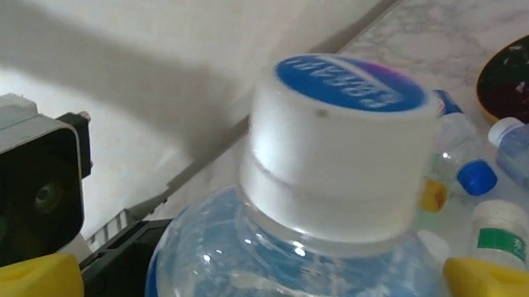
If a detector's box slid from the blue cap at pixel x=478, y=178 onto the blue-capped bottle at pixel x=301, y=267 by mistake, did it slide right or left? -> left
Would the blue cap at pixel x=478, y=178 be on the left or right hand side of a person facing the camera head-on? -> left
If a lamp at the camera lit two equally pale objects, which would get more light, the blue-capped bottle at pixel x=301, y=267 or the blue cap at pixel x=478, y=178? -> the blue-capped bottle
